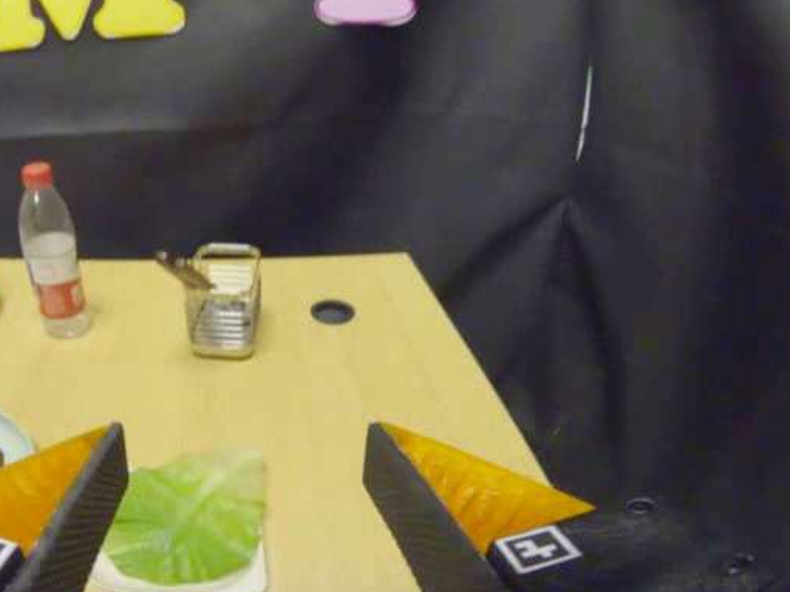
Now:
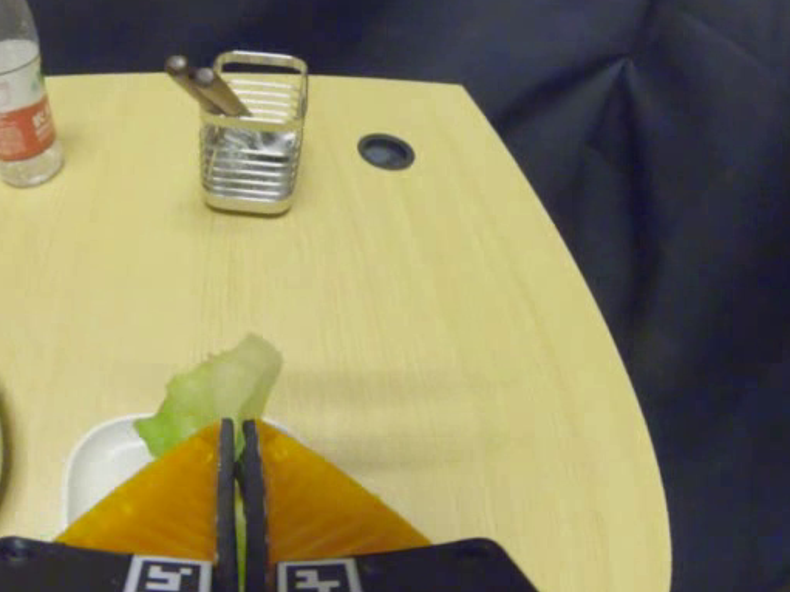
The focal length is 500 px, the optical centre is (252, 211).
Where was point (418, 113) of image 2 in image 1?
[363, 281]
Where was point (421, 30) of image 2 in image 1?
[379, 207]
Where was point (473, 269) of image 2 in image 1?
[396, 391]
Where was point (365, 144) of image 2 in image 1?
[317, 307]
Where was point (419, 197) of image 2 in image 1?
[357, 343]
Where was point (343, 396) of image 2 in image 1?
[281, 477]
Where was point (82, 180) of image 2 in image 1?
[105, 335]
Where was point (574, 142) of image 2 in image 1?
[535, 285]
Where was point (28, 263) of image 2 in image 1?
[64, 389]
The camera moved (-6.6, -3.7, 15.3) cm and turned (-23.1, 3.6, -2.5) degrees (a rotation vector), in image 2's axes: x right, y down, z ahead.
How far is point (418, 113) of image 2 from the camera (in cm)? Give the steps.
In image 1: (363, 281)
Lens distortion: too large to triangulate
Depth ~ 53.0 cm
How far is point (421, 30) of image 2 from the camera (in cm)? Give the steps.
In image 1: (379, 207)
Lens distortion: too large to triangulate
Depth ~ 65.4 cm
